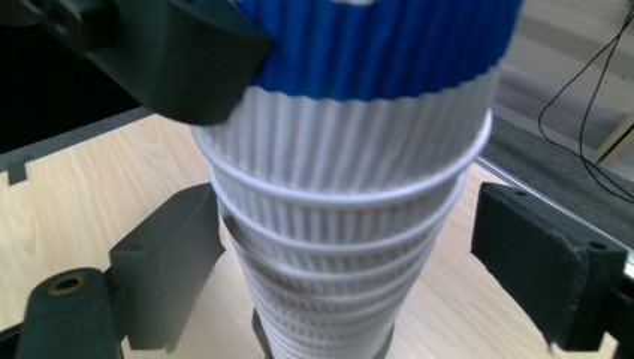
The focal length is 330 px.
1. Say whether the point at (287,229) is located less than 18 cm from the camera that shot this. Return a boolean.
true
2. What's the distance from my viewpoint to the point at (432,267) (cm)? Reply in plain English.
The point at (432,267) sits 36.1 cm from the camera.
3. The point at (33,36) closer than the point at (313,15)? Return a boolean.
false
4. Depth estimate for the point at (120,168), please. Give it in cm. Reply in plain English.
Seen from the camera, the point at (120,168) lies at a depth of 46.3 cm.
5. Say the depth of the point at (401,337). Give it in cm. Reply in plain English.
The z-distance from the camera to the point at (401,337) is 31.3 cm.
6. 300 cm — is the point at (556,21) closer than that to the camera? Return a boolean.
true
7. Say how far the point at (401,337) is from the point at (120,168). Give it in cm. Reply in plain English.
Between the point at (401,337) and the point at (120,168), the distance is 42.7 cm.
